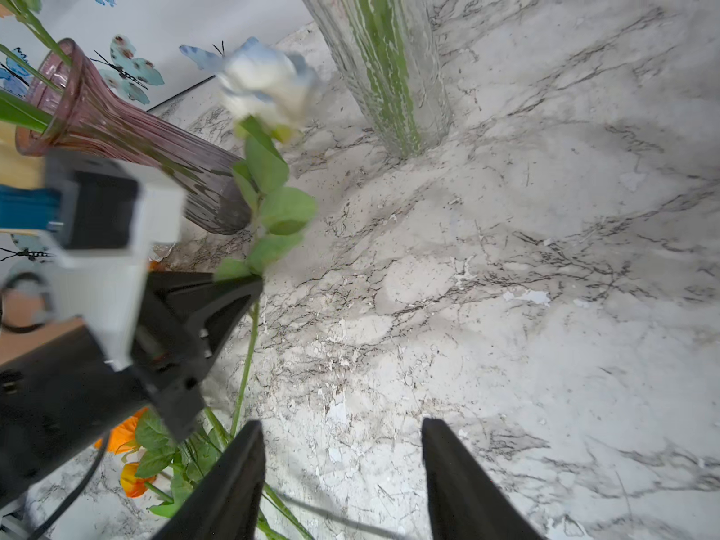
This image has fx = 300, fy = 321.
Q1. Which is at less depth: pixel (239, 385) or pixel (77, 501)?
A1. pixel (239, 385)

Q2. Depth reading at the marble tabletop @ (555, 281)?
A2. 26 centimeters

